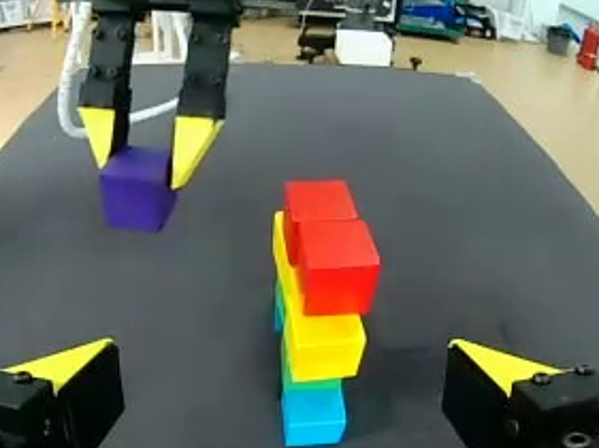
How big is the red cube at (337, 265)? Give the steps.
Physical size ≈ 4.1 cm
Edge pixels: (337, 220), (337, 314)
Apparent size = 314 − 220 = 94 px
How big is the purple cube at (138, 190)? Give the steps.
Physical size ≈ 4.0 cm
Edge pixels: (138, 148), (138, 229)
Apparent size = 229 − 148 = 81 px
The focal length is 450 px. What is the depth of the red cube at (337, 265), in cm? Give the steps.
Depth = focal length × physical size ÷ apparent size = 450 × 4.1 ÷ 94 = 19.6 cm
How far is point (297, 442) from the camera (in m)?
0.217
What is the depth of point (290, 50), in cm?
313.9
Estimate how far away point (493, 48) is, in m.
3.729
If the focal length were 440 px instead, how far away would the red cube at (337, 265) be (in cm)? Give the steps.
Depth = focal length × physical size ÷ apparent size = 440 × 4.1 ÷ 94 = 19.2 cm
